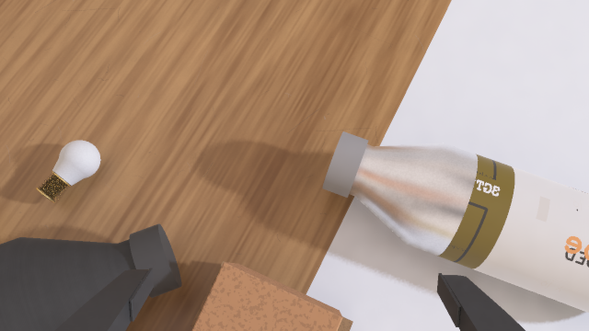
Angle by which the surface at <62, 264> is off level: 30°
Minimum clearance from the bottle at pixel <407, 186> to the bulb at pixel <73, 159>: 4.6in
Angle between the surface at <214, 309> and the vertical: 80°
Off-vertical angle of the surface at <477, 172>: 72°
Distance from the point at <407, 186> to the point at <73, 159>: 6.4in
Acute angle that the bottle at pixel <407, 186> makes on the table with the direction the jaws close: 20°
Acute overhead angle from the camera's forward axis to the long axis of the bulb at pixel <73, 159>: 33°
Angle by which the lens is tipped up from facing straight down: 21°
